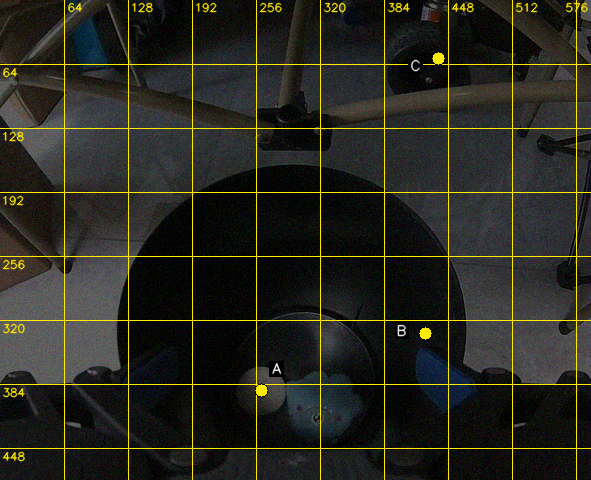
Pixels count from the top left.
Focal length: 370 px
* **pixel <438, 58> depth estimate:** 579mm.
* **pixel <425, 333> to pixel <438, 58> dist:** 539mm.
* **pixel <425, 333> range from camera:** 259mm.
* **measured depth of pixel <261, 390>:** 416mm.
